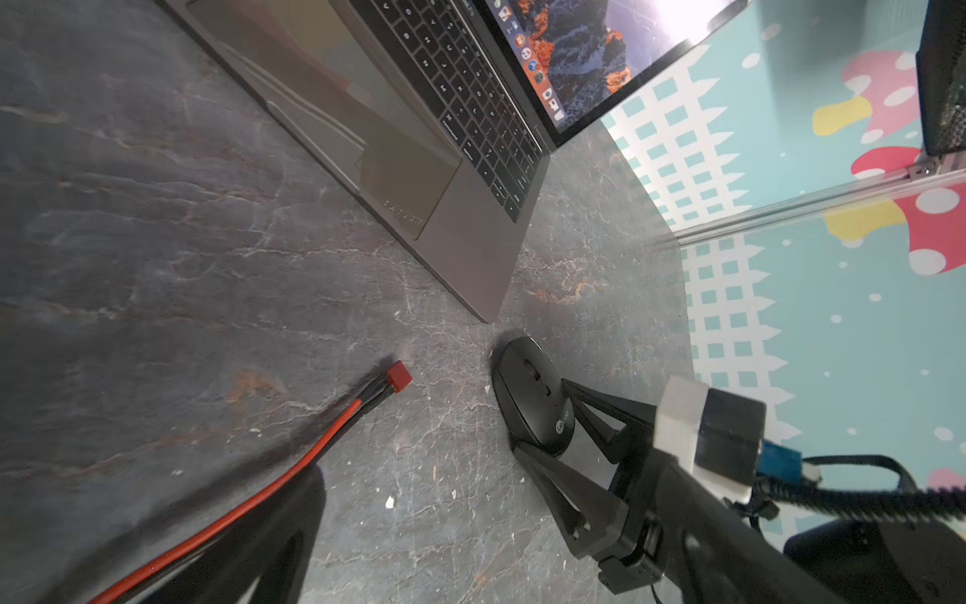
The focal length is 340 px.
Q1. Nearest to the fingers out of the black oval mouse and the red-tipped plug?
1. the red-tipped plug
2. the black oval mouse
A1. 1

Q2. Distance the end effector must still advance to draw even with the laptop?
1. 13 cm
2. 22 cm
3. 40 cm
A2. 2

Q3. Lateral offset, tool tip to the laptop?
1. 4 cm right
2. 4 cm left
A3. 2

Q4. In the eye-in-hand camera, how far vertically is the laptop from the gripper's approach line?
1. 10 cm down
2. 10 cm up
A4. 2

